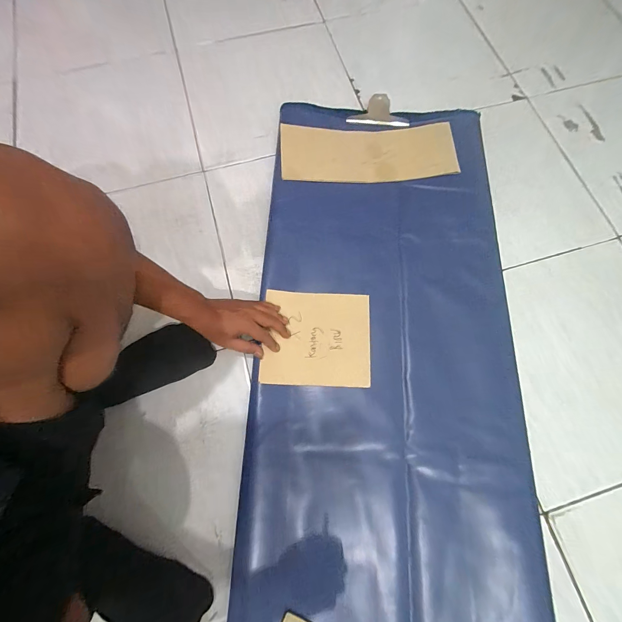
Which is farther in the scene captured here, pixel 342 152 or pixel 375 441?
pixel 342 152

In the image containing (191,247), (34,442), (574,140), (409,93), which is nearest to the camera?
(34,442)

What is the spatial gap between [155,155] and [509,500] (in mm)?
935

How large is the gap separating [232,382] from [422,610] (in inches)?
17.07

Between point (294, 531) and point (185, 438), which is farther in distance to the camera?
point (185, 438)

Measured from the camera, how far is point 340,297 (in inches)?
21.11

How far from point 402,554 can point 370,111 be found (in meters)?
0.848

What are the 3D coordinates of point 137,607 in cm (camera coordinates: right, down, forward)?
(-24.4, 41.7, 39.8)

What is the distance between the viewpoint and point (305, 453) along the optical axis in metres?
0.456

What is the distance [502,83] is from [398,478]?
36.71 inches

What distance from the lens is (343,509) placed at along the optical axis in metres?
0.438

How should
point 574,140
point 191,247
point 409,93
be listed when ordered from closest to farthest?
point 191,247, point 574,140, point 409,93

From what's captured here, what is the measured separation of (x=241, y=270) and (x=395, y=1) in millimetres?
935

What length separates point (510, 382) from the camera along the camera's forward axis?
1.484 ft

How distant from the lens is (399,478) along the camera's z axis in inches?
17.43

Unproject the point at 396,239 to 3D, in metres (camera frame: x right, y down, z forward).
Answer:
(0.166, -0.140, 0.553)

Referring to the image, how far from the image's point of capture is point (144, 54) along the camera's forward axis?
0.769 m

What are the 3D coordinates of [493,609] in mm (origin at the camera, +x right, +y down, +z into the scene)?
(252, 412, 390)

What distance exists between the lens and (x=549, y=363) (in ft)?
1.697

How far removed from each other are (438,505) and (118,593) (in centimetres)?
47.6

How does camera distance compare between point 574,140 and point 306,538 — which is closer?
point 306,538

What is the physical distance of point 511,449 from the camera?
44.1 cm

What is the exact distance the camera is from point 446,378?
48.9 cm
